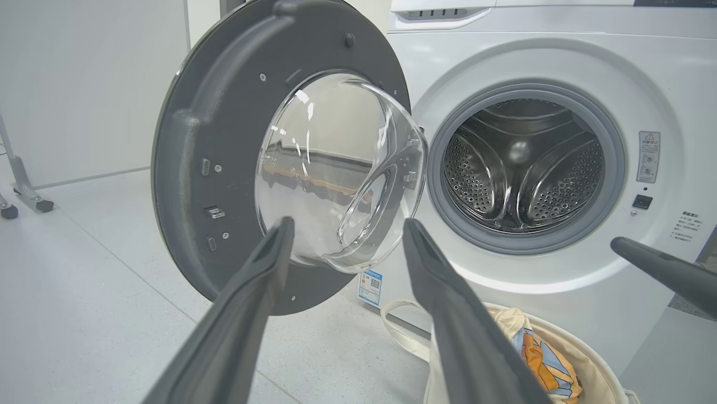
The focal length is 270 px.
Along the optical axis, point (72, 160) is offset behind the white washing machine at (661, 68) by 108.9 centimetres.
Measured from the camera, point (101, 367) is 61.9 centimetres away.
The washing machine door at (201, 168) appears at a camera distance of 27.5 centimetres.
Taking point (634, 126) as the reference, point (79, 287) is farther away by 38.5 centimetres.
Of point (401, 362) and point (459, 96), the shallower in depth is point (459, 96).
